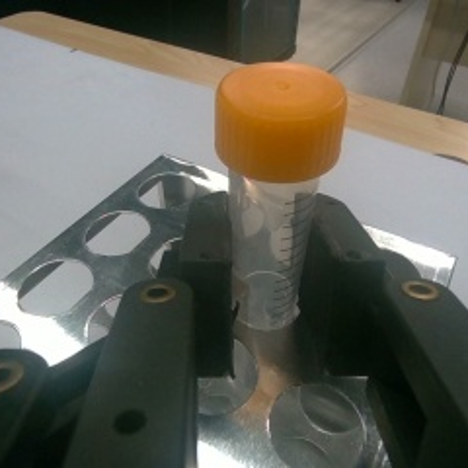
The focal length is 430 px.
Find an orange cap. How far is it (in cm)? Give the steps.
Location: (281, 100)
Edges: (217, 119), (342, 125)
Span in the image = sqrt((342 - 217)**2 + (125 - 119)**2) = 125 px
Actual span ~ 1.8 cm
Distance = focal length * actual span / span in the image = 430 * 1.8 / 125 = 6.2 cm
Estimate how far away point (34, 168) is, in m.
0.268
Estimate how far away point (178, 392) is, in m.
0.051
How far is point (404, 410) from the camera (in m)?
0.069
